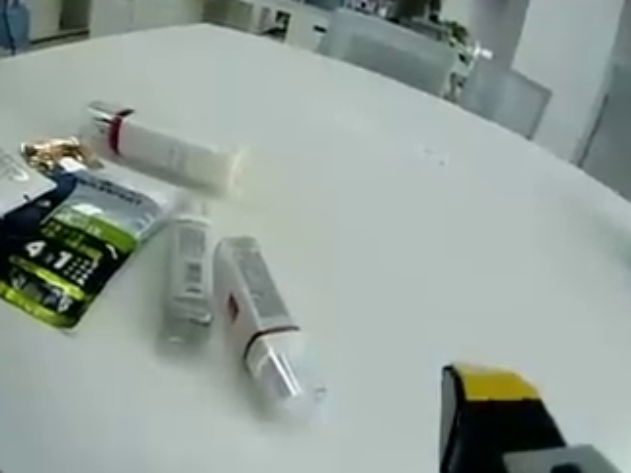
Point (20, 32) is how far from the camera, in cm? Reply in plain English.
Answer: From the viewpoint of this photo, point (20, 32) is 243.8 cm away.
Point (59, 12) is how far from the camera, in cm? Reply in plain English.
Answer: From the viewpoint of this photo, point (59, 12) is 278.8 cm away.
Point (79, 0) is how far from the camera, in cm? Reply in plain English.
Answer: From the viewpoint of this photo, point (79, 0) is 286.4 cm away.
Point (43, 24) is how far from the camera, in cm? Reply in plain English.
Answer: From the viewpoint of this photo, point (43, 24) is 269.9 cm away.
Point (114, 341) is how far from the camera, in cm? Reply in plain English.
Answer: From the viewpoint of this photo, point (114, 341) is 20.1 cm away.
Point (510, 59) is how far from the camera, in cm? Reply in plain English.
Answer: From the viewpoint of this photo, point (510, 59) is 226.0 cm away.
